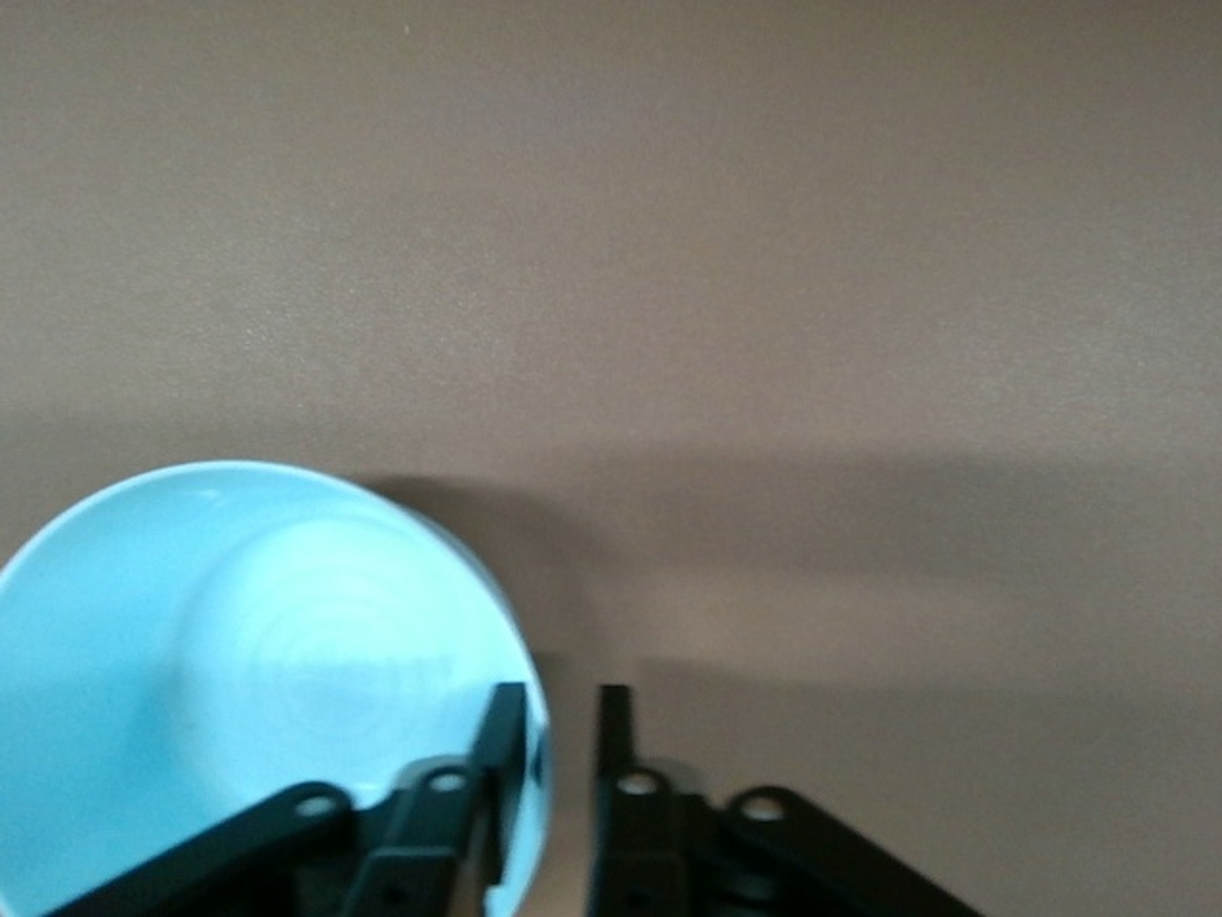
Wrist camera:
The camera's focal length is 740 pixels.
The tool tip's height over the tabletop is 2cm.
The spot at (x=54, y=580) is 4cm above the tabletop.
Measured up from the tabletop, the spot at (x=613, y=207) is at 0cm.
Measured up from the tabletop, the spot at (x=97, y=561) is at 3cm.
